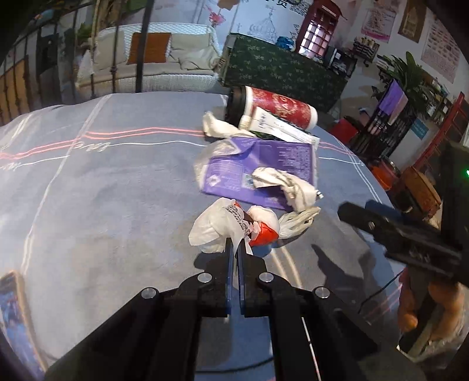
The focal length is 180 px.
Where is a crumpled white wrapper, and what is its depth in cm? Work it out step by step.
Pixel: (288, 186)
Edges: (255, 169), (314, 204)
Size in pixels = √((314 - 255)² + (204 - 169)²) = 69 px
Physical size ≈ 8.7 cm
Depth = focal length × physical size / size in pixels = 180 × 8.7 / 69 = 22.7 cm
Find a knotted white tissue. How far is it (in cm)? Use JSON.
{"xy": [216, 126], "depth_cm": 26.4}
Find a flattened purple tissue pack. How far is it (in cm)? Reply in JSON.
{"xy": [268, 155], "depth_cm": 25.6}
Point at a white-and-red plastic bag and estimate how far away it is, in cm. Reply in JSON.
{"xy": [235, 227], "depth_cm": 12.7}
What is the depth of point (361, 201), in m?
0.30
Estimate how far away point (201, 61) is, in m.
1.08
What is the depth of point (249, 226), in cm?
14.2
